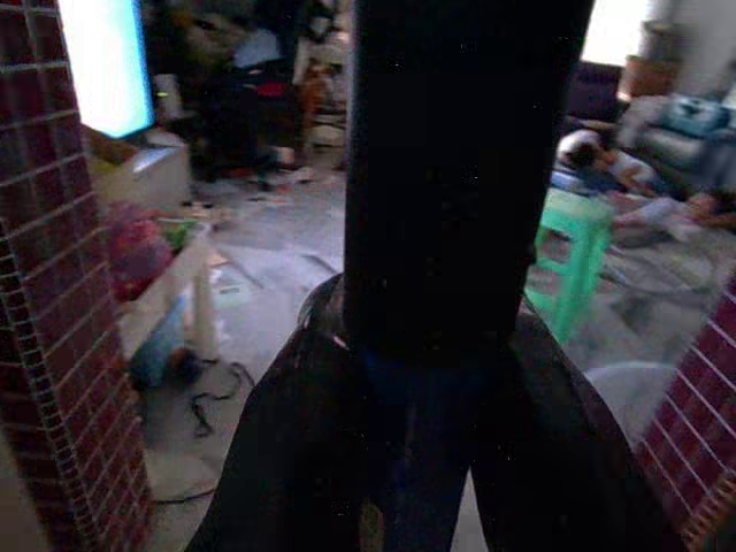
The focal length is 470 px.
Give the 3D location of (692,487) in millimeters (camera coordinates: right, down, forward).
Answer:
(476, 314, 681)

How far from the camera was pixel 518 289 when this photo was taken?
0.204 ft

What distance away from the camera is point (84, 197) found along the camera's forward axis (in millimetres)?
541

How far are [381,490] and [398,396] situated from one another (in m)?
0.021

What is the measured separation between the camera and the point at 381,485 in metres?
0.076

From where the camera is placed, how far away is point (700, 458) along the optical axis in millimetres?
671

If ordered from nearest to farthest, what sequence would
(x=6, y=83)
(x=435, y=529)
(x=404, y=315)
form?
(x=404, y=315) < (x=435, y=529) < (x=6, y=83)

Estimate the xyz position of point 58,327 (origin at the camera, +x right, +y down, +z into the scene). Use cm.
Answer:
(-34.9, 6.0, 51.6)

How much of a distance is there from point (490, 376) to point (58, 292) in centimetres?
57.1

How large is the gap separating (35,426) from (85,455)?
0.288ft

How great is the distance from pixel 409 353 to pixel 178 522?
998mm

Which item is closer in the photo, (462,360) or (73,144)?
(462,360)

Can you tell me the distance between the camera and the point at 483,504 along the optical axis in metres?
0.070

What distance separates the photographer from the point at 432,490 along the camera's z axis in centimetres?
7.8

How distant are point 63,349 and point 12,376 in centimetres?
5.5

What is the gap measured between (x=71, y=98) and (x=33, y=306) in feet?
0.750

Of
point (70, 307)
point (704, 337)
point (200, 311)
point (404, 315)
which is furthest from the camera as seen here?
point (200, 311)

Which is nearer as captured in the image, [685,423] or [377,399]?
[377,399]

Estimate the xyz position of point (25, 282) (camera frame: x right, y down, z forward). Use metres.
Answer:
(-0.342, 0.009, 0.458)

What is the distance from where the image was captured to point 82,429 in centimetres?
58.9

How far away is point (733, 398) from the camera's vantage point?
2.050 feet

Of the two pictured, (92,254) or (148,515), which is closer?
(92,254)

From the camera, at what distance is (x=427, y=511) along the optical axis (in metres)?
0.081
